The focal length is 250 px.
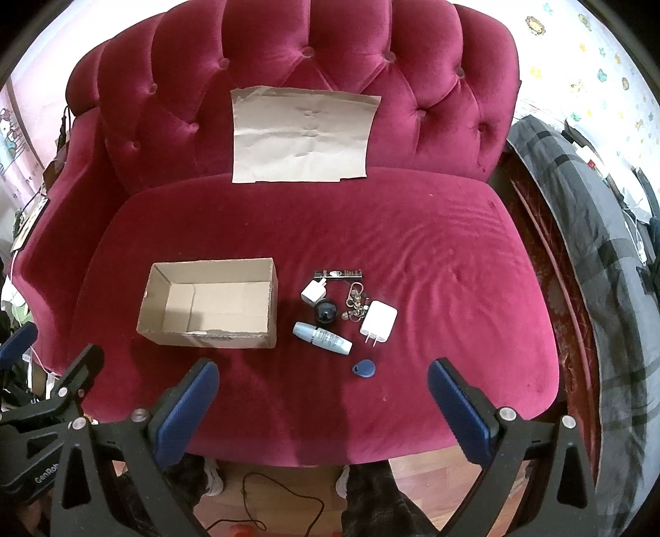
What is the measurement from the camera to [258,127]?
0.463 metres

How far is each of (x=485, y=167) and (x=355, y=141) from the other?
38.4cm

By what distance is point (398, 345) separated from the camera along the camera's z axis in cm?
37.4

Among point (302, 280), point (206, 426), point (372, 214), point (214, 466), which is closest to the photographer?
point (206, 426)

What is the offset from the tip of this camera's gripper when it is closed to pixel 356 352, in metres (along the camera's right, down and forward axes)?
(0.045, 0.061, 0.240)

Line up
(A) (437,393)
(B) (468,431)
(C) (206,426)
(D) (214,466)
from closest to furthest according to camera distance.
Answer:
(B) (468,431), (A) (437,393), (C) (206,426), (D) (214,466)

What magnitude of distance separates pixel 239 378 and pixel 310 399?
0.110 meters

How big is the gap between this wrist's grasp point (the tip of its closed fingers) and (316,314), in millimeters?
236

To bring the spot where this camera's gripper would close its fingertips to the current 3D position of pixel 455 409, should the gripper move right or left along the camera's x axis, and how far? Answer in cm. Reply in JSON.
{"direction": "right", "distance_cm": 5.0}

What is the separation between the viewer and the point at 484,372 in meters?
0.352

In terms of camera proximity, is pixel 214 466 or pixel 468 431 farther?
pixel 214 466

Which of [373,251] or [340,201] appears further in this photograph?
[340,201]

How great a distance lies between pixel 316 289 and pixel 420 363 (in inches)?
7.85

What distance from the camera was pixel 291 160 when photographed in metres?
0.521

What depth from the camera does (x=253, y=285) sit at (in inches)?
16.07

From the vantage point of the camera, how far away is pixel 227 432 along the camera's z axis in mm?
307

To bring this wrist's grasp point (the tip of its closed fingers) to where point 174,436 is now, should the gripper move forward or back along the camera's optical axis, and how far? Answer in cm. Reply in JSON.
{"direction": "back", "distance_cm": 6.3}

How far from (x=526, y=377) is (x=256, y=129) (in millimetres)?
751

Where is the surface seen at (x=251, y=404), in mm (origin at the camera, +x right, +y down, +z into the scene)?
(-108, 170, 328)

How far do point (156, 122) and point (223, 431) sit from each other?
67.3cm

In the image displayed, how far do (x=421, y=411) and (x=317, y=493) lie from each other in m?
0.496

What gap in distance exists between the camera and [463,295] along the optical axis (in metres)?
0.416

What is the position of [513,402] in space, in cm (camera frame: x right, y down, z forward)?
(33.6, 20.7, 32.4)

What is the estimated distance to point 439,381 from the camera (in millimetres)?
98

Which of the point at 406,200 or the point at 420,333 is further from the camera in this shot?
the point at 406,200

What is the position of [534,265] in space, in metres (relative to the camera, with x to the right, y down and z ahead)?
(0.710, -0.071, 0.640)

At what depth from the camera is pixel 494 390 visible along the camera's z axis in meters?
0.337
